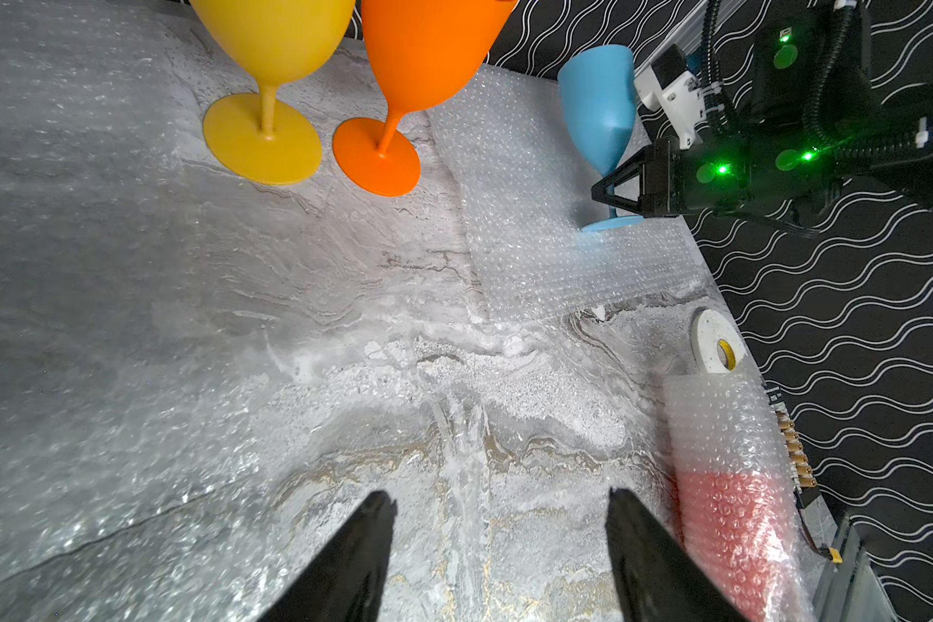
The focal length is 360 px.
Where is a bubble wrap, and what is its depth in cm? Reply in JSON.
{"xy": [550, 269], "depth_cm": 38.8}
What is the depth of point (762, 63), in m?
0.27
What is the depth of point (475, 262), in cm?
33.9
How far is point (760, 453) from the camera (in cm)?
32.3
